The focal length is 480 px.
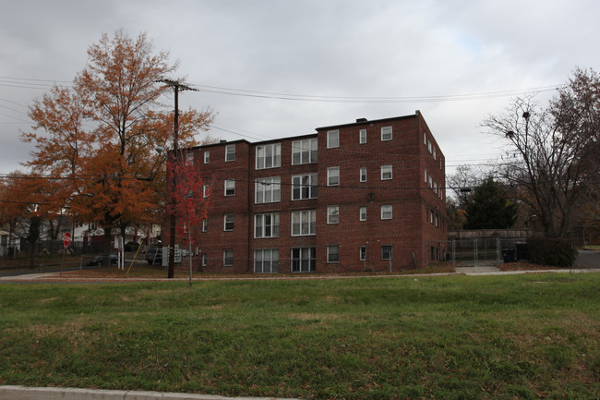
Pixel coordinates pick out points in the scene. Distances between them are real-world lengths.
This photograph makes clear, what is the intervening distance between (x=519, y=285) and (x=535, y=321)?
5510 mm

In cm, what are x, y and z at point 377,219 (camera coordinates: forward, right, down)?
(3291, 526, 132)

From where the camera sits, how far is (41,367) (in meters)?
8.65

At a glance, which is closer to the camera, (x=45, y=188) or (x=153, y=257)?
(x=45, y=188)

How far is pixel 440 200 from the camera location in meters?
42.7

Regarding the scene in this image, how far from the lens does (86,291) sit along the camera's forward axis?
16.5 metres

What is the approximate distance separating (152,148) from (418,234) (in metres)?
21.5

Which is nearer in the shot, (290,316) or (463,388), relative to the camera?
(463,388)

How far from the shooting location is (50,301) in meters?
14.8

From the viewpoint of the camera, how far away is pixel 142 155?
3847cm

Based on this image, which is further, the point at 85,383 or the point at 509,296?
the point at 509,296

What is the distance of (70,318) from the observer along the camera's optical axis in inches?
458

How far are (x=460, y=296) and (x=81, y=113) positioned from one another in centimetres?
3208

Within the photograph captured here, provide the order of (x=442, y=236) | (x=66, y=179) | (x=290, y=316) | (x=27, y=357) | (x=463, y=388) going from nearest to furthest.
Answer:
(x=463, y=388)
(x=27, y=357)
(x=290, y=316)
(x=66, y=179)
(x=442, y=236)

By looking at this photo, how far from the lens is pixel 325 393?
702 cm

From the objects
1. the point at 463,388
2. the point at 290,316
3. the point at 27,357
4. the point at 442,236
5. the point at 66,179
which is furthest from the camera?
the point at 442,236

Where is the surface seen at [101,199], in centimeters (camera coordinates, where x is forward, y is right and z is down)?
(3369, -1390, -6)

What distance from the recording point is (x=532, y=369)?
7148 mm

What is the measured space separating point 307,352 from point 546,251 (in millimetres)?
24500

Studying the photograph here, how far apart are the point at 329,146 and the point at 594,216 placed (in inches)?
742

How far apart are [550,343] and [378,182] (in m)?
25.7

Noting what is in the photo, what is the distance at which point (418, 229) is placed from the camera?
3158cm

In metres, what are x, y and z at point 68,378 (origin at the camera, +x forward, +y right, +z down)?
(8.13, -3.90, 3.00)
